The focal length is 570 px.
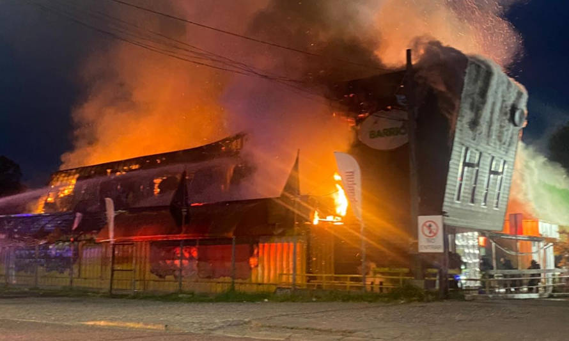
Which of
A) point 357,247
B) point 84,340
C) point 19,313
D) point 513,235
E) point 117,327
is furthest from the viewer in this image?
point 513,235

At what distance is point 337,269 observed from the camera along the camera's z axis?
16484 mm

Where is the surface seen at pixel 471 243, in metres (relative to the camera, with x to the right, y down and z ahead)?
(5.98, 2.33, 18.17)

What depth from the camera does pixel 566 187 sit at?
27219 millimetres

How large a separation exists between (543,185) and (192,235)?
16.1 meters

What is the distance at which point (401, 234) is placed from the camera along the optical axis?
16.2 meters

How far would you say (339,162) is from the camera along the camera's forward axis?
14.8 metres

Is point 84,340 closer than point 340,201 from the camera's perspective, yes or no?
Yes

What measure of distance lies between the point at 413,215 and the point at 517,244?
30.0 ft

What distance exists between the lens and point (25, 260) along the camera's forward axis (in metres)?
22.6

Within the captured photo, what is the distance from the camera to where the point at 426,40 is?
1641cm

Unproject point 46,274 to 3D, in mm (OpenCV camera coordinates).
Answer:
(-9123, 3968, 21766)

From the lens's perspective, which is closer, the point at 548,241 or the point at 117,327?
the point at 117,327

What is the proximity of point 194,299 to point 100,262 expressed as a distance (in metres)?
5.98

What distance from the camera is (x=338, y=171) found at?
15.3 meters

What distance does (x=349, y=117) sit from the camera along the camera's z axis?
17.8 m

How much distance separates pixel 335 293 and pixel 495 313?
4650 mm

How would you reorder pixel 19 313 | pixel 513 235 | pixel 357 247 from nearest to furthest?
pixel 19 313 → pixel 357 247 → pixel 513 235

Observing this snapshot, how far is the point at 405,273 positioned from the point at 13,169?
37972 millimetres

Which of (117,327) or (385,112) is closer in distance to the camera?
(117,327)

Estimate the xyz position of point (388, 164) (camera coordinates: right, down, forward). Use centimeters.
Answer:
(307, -17, 1678)

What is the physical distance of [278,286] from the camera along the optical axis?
1579 centimetres

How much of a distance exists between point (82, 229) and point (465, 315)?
1551 cm
